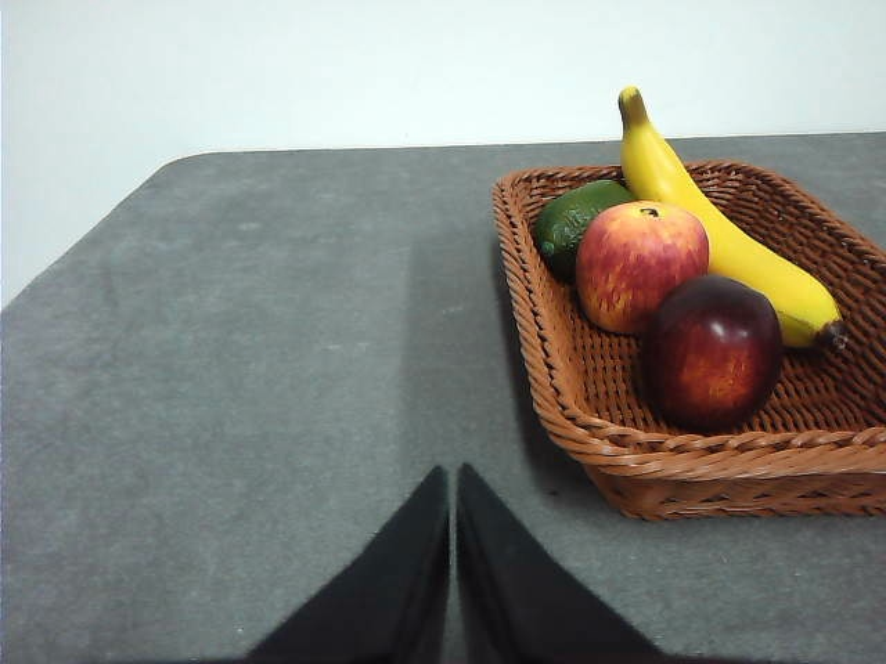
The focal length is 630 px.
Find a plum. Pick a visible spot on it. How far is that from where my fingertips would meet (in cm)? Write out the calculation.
Where the fingertips would meet: pixel (458, 483), depth ~ 12.3 cm
Plum: pixel (710, 350), depth ~ 26.5 cm
Forward = object depth - fingertip depth = 26.5 - 12.3 = 14.2 cm
Right of the fingertips ~ 10.7 cm
Down from the fingertips ~ -2.2 cm
Distance = sqrt(forward**2 + right**2 + down**2) = sqrt(14.2**2 + 10.7**2 + (-2.2)**2) = 17.9 cm
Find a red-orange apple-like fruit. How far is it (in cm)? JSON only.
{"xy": [640, 263], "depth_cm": 32.3}
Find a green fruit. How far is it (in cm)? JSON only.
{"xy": [575, 222], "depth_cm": 38.6}
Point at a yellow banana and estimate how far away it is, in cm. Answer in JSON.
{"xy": [719, 235], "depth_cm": 36.7}
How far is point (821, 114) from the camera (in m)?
0.720
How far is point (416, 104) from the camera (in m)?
0.688
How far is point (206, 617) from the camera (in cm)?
22.9
